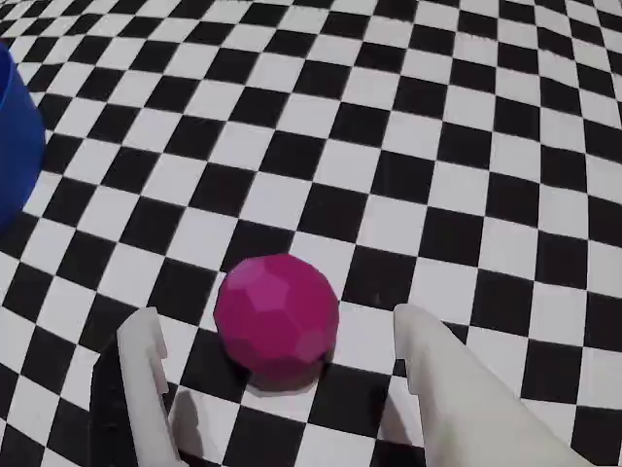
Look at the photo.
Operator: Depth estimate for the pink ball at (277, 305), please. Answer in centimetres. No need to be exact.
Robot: 13
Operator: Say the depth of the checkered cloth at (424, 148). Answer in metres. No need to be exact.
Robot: 0.19
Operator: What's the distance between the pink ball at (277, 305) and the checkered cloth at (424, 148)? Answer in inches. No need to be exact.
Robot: 4
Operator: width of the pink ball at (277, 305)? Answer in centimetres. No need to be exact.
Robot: 3
